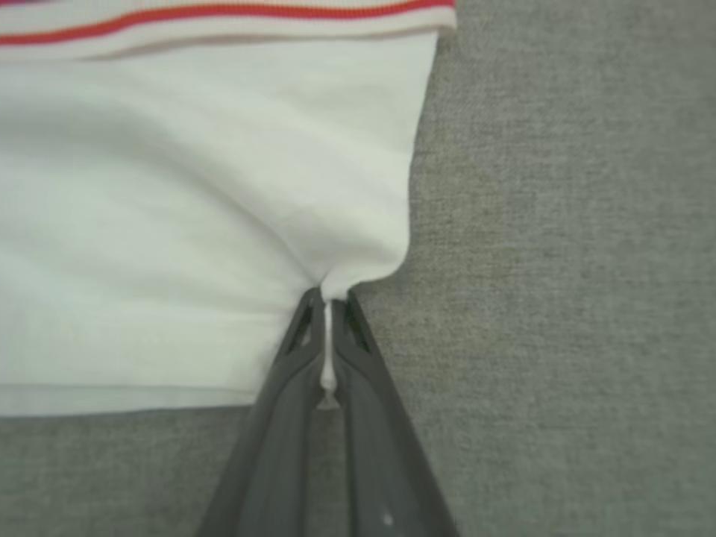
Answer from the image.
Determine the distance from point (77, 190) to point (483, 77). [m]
~0.102m
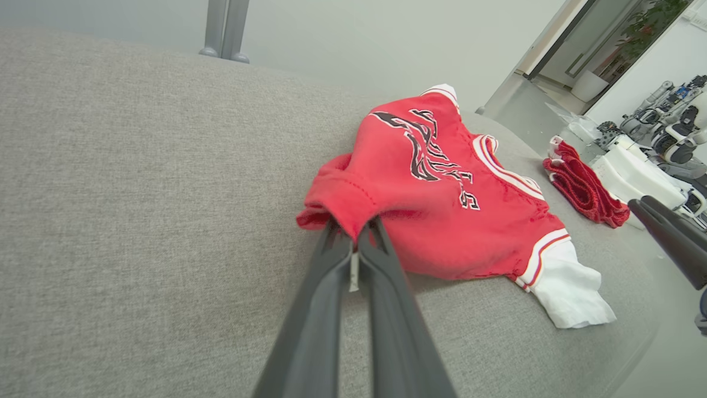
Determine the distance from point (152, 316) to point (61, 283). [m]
~0.046m
